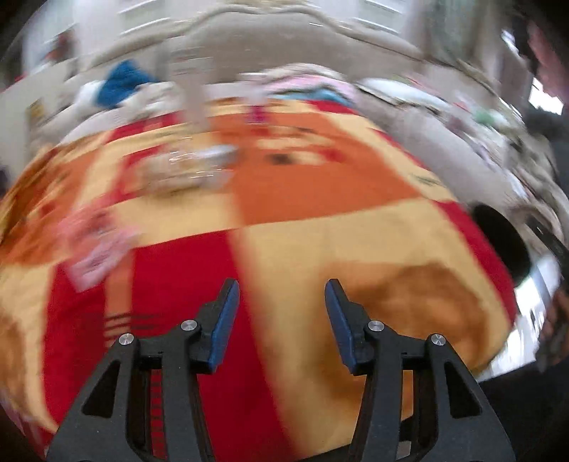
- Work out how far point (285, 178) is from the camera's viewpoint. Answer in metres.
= 0.276
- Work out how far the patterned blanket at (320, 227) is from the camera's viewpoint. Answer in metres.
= 0.223
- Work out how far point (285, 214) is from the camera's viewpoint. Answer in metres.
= 0.233
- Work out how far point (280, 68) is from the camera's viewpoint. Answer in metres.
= 0.993
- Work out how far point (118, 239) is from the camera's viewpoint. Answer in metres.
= 0.191
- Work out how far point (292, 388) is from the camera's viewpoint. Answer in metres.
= 0.121
